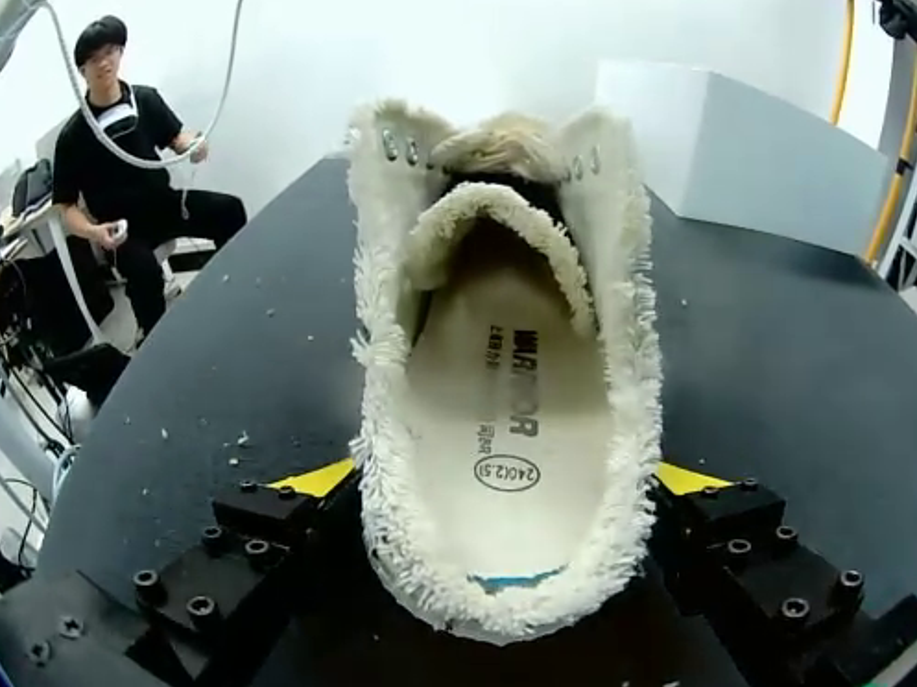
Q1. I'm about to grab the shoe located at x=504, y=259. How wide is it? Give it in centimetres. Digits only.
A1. 7.1

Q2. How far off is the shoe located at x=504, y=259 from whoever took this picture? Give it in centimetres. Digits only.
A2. 15.6

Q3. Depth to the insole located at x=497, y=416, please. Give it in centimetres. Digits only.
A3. 11.0

